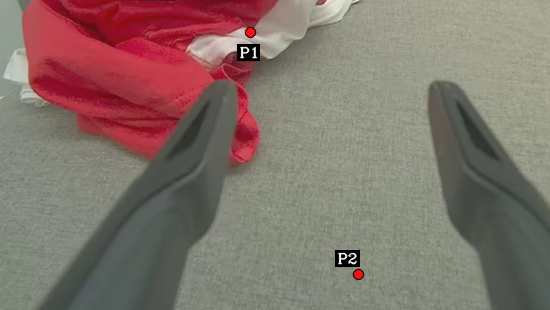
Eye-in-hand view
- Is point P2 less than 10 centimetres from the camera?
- No
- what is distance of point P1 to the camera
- Approximately 28.5 centimetres.
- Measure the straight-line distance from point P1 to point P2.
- Best guess: 15.0 centimetres.
